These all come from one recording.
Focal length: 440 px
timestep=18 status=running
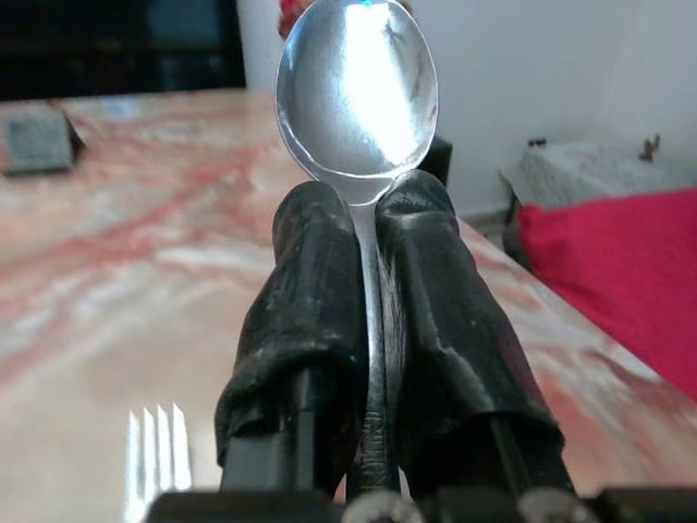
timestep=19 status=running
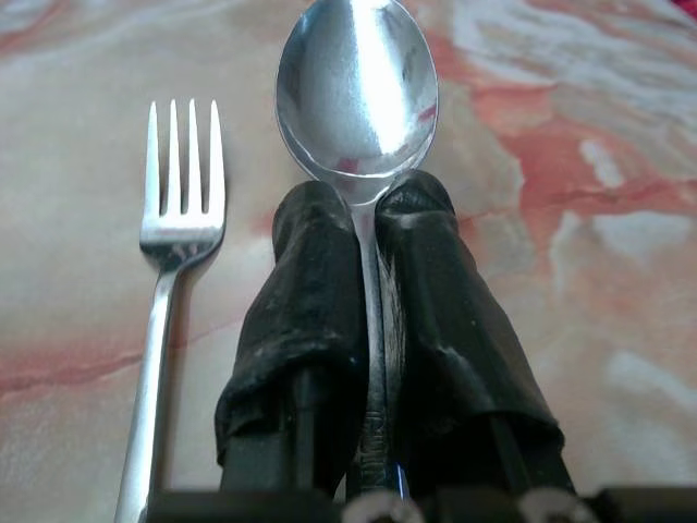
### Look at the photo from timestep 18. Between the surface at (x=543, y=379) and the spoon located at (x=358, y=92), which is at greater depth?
the surface at (x=543, y=379)

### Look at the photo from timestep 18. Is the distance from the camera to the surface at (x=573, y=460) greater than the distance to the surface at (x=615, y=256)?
no

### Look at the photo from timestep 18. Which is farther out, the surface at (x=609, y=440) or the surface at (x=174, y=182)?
the surface at (x=174, y=182)

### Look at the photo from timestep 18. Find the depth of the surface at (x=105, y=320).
roughly 261 mm

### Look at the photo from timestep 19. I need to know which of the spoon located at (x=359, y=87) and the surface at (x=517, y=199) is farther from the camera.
the surface at (x=517, y=199)

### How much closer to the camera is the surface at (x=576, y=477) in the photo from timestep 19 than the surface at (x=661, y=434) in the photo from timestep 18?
114 mm

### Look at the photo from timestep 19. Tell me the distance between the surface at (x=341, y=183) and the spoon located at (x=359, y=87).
roughly 24 mm

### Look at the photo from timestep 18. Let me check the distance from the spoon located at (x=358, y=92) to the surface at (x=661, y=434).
roughly 221 mm

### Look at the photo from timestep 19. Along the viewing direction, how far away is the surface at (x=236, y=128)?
roughly 149 mm

